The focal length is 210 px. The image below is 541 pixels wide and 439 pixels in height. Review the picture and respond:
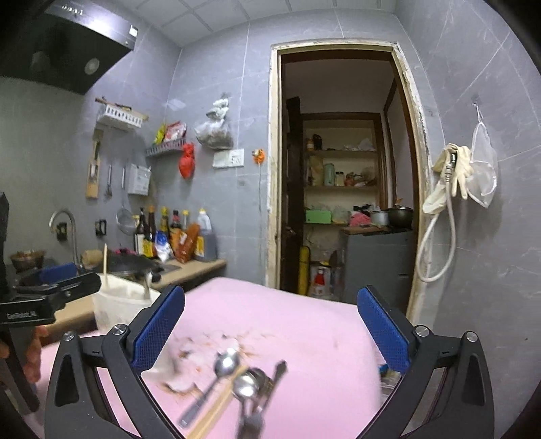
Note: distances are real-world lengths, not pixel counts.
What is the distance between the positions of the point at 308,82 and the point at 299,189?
108.3 cm

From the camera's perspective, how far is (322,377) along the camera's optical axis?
9.33 inches

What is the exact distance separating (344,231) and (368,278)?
356 mm

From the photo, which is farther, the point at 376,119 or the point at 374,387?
the point at 376,119

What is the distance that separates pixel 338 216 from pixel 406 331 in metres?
2.100

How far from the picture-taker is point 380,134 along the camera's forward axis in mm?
1767

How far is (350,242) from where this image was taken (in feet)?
3.789

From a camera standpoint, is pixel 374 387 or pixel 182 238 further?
pixel 182 238

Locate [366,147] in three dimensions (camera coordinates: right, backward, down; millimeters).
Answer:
(1022, -1897, -823)

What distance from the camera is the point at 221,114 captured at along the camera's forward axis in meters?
0.907

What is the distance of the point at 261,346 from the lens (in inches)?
13.03

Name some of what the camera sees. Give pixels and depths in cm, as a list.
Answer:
- holder (118, 304): 20.3 cm

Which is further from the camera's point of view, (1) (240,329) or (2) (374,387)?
(1) (240,329)

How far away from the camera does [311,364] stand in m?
0.271

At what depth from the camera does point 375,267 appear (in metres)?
1.118

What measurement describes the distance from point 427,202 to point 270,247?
2.351 feet

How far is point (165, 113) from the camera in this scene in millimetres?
1124

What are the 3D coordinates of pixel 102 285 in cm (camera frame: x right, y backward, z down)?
(-30.7, -28.3, 11.1)
